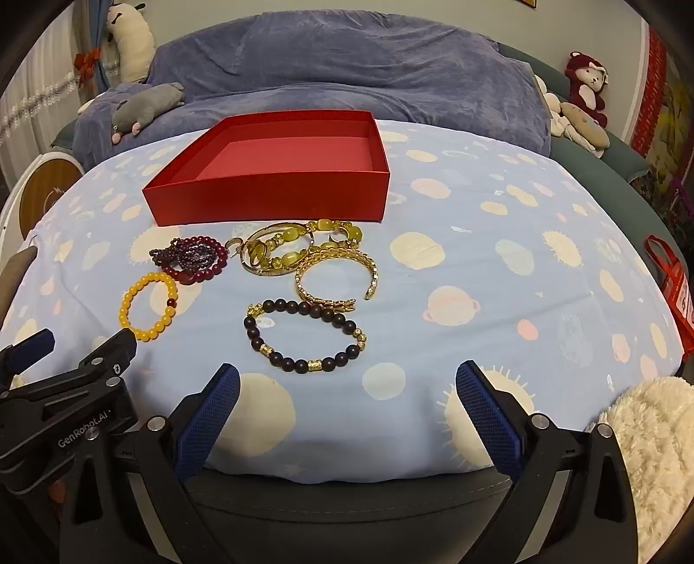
**Question:** Need depth of pixel (489, 489) from the camera.
Options: 10.4 centimetres | 6.4 centimetres | 3.9 centimetres
**Answer:** 10.4 centimetres

**Question:** Camera-to-pixel (257, 197) range?
Options: 21.5 centimetres | 96.9 centimetres | 205.7 centimetres | 45.6 centimetres
**Answer:** 21.5 centimetres

**Question:** How far apart, point to point, are pixel (446, 249) and pixel (257, 197)?
Options: 8.1 centimetres | 35.8 centimetres | 17.0 centimetres
**Answer:** 17.0 centimetres

**Question:** How far away from the viewer does pixel (284, 351) sit?
Options: 4.2 centimetres | 8.1 centimetres | 15.7 centimetres
**Answer:** 15.7 centimetres

